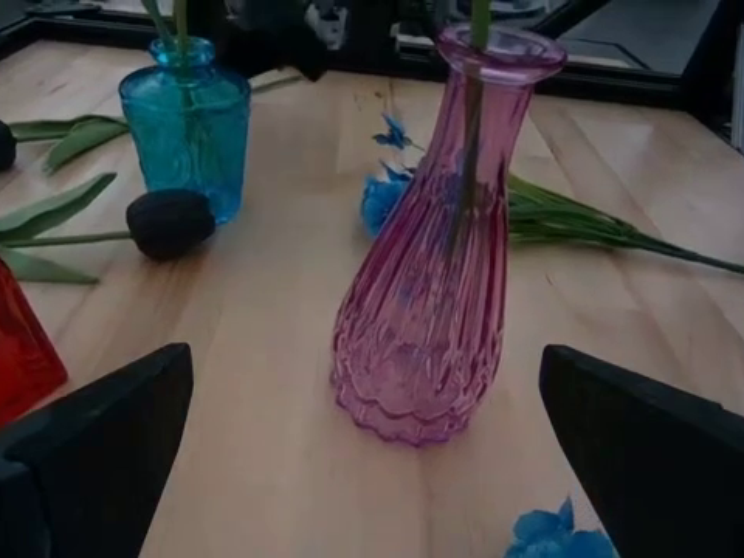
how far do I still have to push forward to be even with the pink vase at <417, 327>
roughly 6.2 cm
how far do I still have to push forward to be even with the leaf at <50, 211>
roughly 16.5 cm
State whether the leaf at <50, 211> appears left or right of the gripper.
left
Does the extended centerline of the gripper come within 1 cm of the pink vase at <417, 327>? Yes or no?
no
